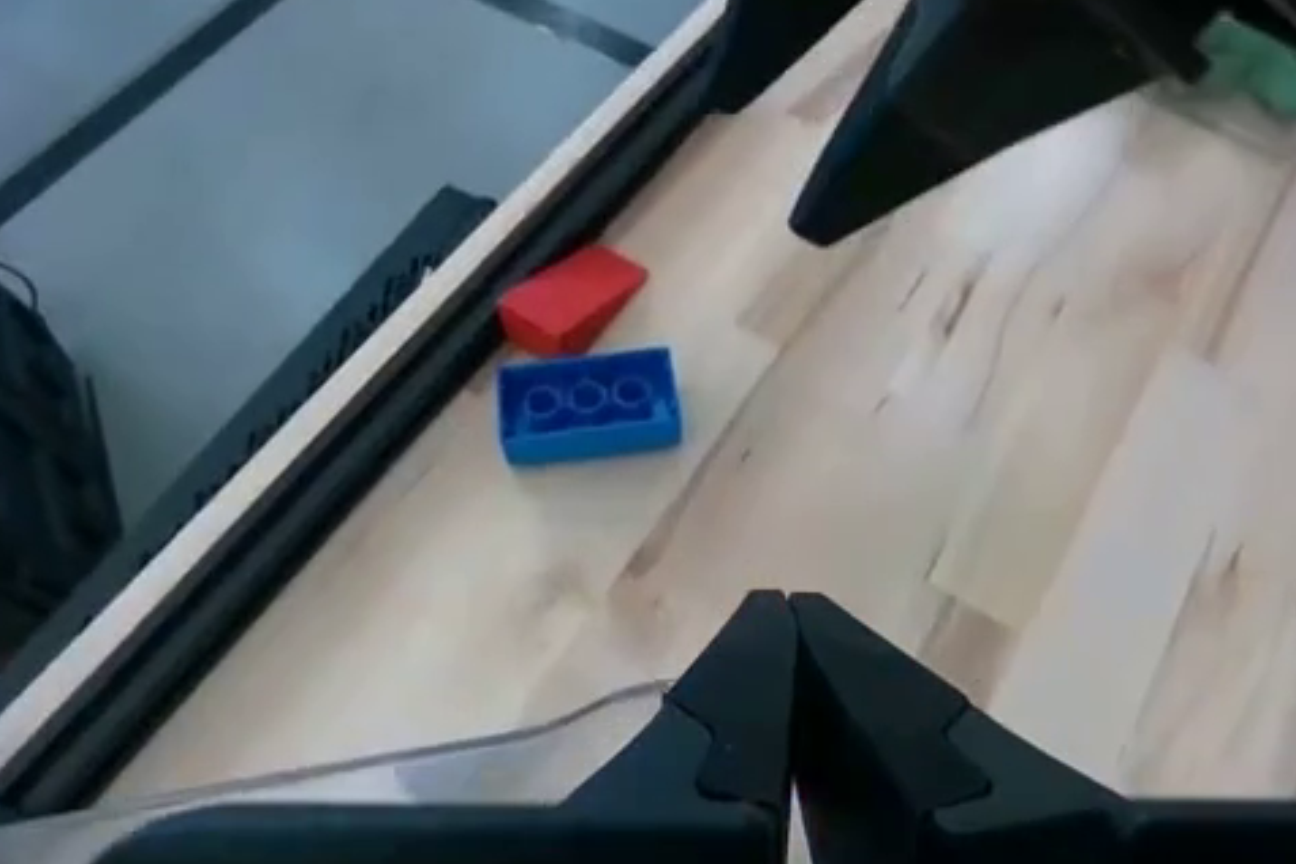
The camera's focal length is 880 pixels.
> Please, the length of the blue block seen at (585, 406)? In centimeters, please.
About 6.6cm.
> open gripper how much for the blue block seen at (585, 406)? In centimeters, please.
About 3.8cm.
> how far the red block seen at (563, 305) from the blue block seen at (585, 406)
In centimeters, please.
About 4.2cm.
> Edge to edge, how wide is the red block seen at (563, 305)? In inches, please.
About 1.3in.
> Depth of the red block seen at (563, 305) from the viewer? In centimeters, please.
About 33.6cm.
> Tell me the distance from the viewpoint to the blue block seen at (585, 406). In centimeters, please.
About 32.6cm.
